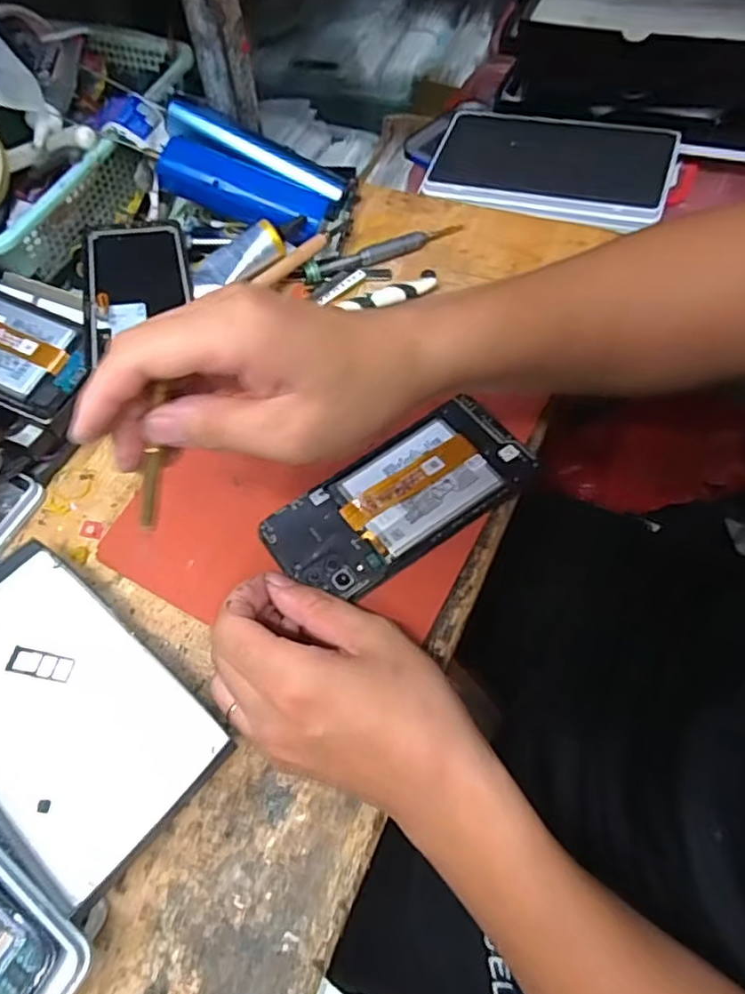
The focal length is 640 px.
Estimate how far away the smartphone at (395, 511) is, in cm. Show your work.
Opposite edges: (285, 575), (506, 429)
Real size across the view ≈ 15.7 cm
Size in the image = sqrt((506 - 285)^2 + (575 - 429)^2) = 265 px
Distance = focal length * real size / size in the image = 640 * 15.7 / 265 = 37.9 cm
